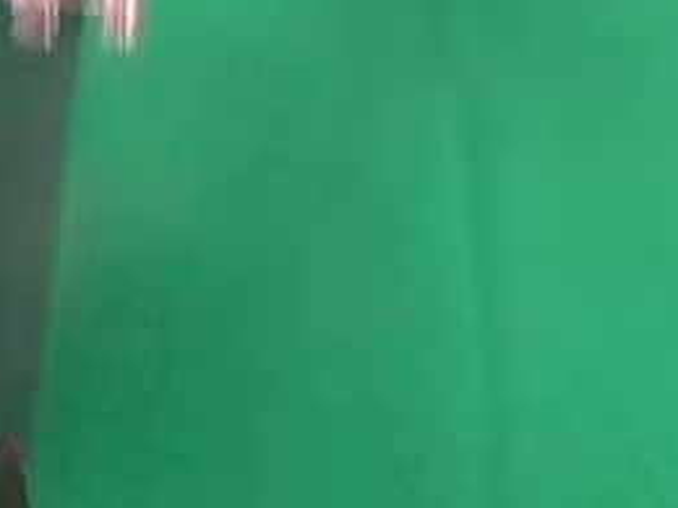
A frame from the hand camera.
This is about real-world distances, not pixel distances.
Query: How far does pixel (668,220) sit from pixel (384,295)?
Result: About 4.6 inches
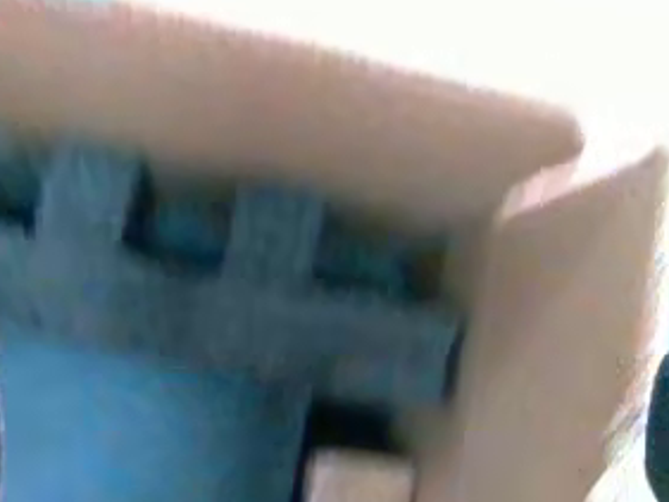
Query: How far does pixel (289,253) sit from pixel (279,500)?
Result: About 5.2 inches
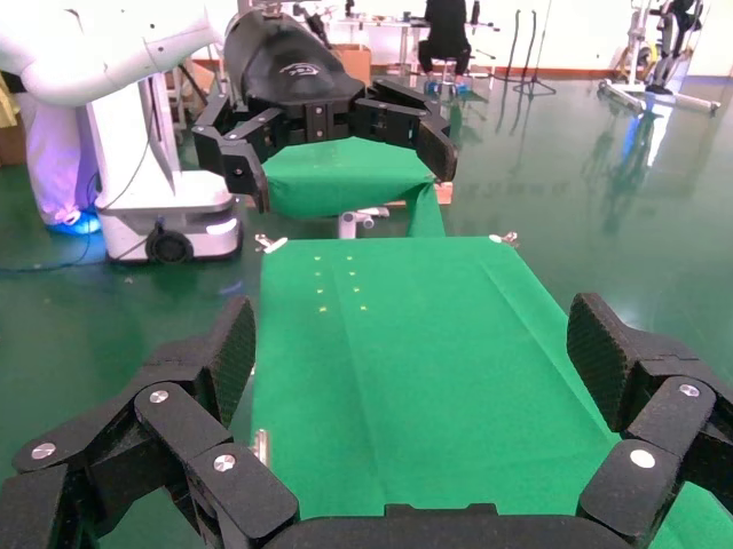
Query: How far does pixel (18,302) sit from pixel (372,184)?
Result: About 55.7 inches
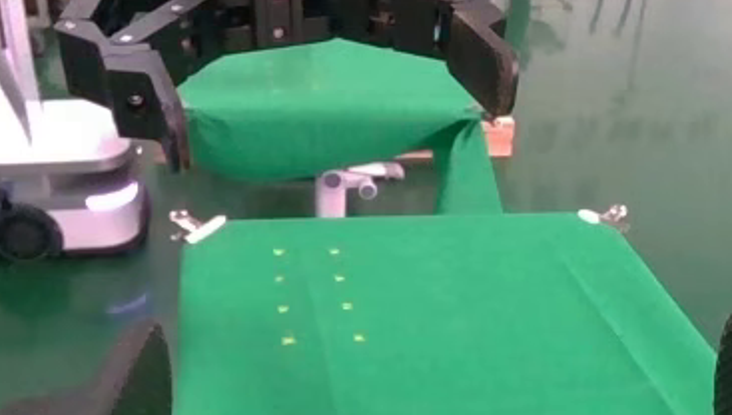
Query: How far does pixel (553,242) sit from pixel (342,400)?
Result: About 16.1 inches
